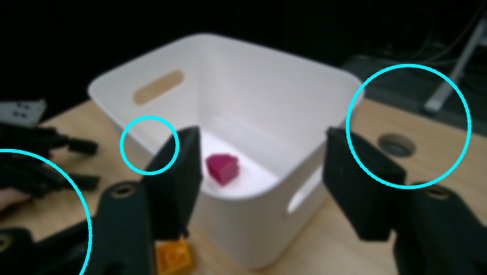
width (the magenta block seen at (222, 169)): 4.1 centimetres.
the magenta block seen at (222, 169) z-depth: 31.5 centimetres.
